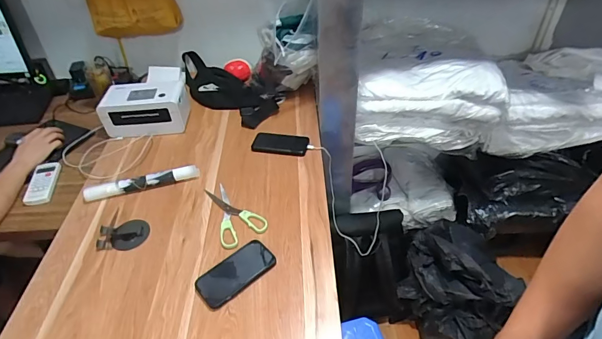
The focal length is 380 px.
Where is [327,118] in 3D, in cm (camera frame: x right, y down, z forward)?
(7.2, -13.9, 101.8)

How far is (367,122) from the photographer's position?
1093mm

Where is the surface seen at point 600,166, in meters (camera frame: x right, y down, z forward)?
(1.053, -0.011, 1.321)

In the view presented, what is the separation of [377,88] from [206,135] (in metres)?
0.493

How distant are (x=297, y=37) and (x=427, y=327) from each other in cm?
98.5

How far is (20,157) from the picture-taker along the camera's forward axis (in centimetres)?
97.4

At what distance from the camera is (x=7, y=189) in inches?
35.89

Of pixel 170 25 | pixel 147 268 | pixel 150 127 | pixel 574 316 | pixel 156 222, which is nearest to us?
pixel 574 316

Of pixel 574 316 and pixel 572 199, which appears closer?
pixel 574 316

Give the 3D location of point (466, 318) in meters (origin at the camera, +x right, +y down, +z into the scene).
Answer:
(0.520, 0.469, 1.180)

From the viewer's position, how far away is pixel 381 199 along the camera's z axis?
4.558 ft

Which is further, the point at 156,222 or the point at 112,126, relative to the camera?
the point at 112,126

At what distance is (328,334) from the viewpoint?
2.093 feet

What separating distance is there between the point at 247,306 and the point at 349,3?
0.685 m

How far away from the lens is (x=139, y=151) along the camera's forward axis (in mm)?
1040

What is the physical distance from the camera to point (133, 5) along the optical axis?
3.684 feet

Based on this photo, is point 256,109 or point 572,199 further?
point 572,199

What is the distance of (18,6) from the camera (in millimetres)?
1166

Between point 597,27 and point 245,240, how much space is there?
131.0cm

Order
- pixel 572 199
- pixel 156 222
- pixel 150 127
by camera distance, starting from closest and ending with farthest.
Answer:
1. pixel 156 222
2. pixel 150 127
3. pixel 572 199

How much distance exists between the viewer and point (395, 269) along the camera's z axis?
1.274 meters

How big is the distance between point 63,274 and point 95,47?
0.893 m

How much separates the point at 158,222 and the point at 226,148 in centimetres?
27.3
